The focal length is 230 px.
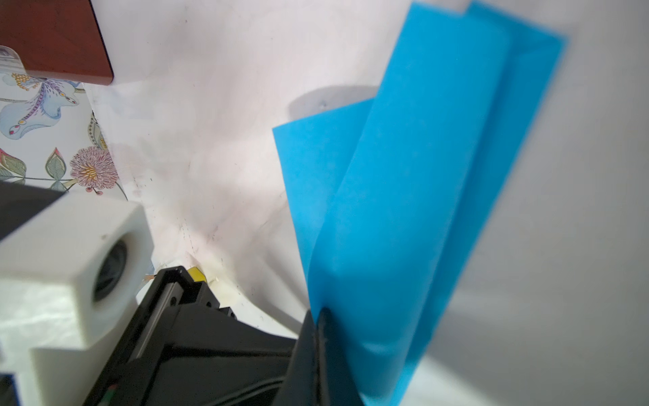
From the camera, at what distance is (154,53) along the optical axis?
0.521 ft

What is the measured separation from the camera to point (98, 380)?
0.313ft

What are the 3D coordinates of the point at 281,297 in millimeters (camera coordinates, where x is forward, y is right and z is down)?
(144, -22, 62)

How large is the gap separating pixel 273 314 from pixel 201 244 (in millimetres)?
112

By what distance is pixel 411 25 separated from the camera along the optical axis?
5.1 cm

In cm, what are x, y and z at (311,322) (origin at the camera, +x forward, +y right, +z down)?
(8.3, -0.2, 4.4)

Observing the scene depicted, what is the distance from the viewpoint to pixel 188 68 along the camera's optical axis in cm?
13.2

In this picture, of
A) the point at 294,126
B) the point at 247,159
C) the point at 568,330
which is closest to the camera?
the point at 568,330

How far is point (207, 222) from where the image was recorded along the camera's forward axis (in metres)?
0.192

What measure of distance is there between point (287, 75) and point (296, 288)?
3.98 inches

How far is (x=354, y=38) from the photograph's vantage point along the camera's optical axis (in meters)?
0.062

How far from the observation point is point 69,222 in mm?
62

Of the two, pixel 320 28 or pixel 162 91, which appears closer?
pixel 320 28

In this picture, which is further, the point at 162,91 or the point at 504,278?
the point at 162,91

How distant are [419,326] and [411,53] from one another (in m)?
0.079

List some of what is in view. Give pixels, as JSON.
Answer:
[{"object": "paper", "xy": [421, 176]}]

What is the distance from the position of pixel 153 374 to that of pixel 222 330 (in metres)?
0.029

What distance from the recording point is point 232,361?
100 millimetres
